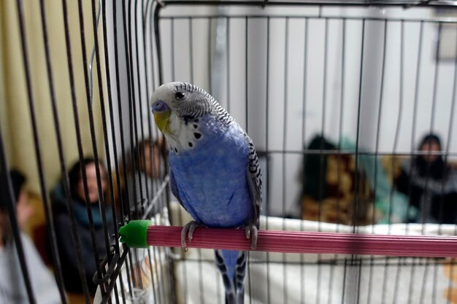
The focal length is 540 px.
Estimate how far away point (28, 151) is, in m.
3.29
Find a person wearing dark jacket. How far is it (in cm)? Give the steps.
Pixel: (82, 224)
Edges: (77, 291), (85, 159)
Apparent size = sqrt((85 - 77)^2 + (291 - 159)^2) = 132 px
True size ≈ 80.0 cm
Distance from the camera = focal length * true size / apparent size = 540 * 80.0 / 132 = 327.3 cm
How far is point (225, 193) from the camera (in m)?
2.11
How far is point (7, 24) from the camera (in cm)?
289.1
